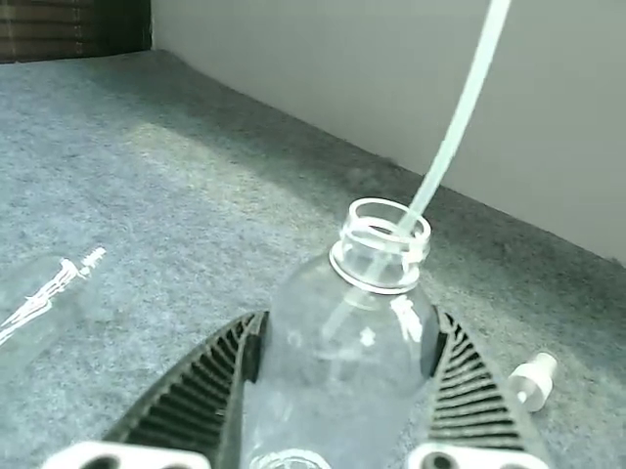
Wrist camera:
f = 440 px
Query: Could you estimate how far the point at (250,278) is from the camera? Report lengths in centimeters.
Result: 31.2
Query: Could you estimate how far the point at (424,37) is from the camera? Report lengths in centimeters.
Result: 45.4
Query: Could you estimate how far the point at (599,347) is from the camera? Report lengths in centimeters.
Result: 31.8
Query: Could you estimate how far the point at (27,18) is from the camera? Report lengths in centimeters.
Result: 56.8
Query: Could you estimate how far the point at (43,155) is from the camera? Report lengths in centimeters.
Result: 39.8
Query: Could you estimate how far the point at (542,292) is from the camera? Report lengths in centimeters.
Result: 36.1
